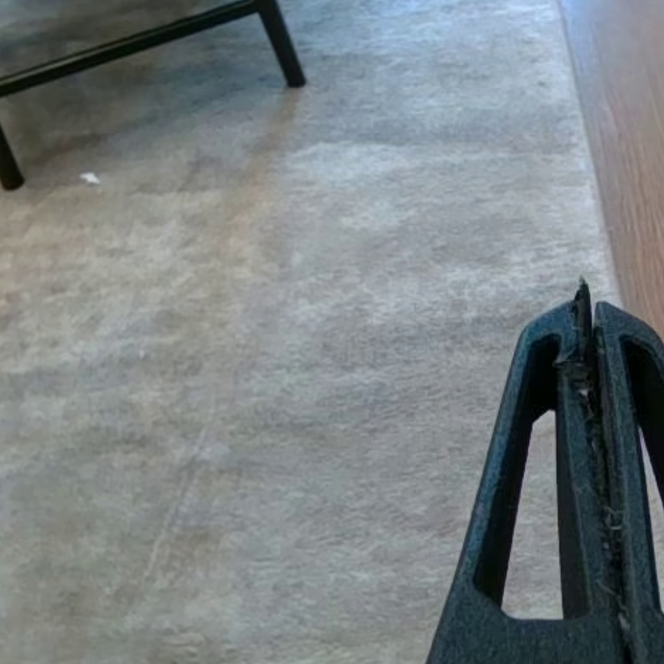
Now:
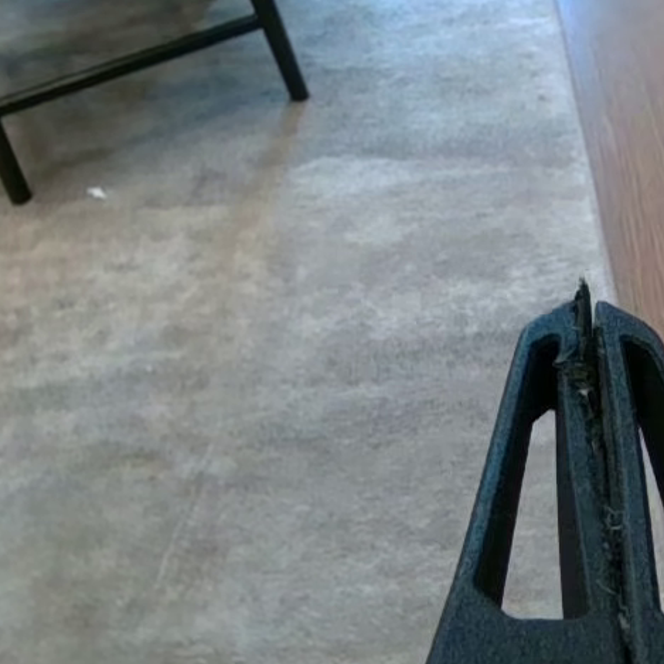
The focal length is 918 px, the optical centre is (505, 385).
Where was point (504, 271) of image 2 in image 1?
[503, 256]
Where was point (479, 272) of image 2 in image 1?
[477, 257]
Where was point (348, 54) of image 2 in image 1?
[346, 40]
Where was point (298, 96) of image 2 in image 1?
[294, 83]
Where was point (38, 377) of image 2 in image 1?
[29, 362]
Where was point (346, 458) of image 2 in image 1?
[341, 444]
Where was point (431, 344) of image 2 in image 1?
[428, 330]
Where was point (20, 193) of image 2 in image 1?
[12, 178]
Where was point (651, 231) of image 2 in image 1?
[653, 216]
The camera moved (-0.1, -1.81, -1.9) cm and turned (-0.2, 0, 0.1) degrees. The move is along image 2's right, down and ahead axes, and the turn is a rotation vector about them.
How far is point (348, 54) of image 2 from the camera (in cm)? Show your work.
Match in image 1: (346, 40)
Lens distortion: small
With the camera's turn undone = (346, 40) rotated by (0.2, 0, -0.1) degrees = (345, 37)
Parallax in y = 37 - 54 = -17 px
Pixels from centre = 37 - 385 = -348 px
Depth = (focal length * move down - pixels from centre * move ahead) / parallax = (918 * (-1.81) - (-348) * (-1.9)) / (-17) = (-1661.58 - 661.2) / (-17) = -2322.78 / (-17) = 136.6 cm
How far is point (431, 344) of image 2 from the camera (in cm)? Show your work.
Match in image 1: (428, 330)
Lens distortion: small
With the camera's turn undone = (428, 330) rotated by (0.2, 0, -0.1) degrees = (428, 327)
Parallax in y = 327 - 344 = -17 px
Pixels from centre = 327 - 385 = -58 px
Depth = (focal length * move down - pixels from centre * move ahead) / parallax = (918 * (-1.81) - (-58) * (-1.9)) / (-17) = (-1661.58 - 110.2) / (-17) = -1771.78 / (-17) = 104.2 cm
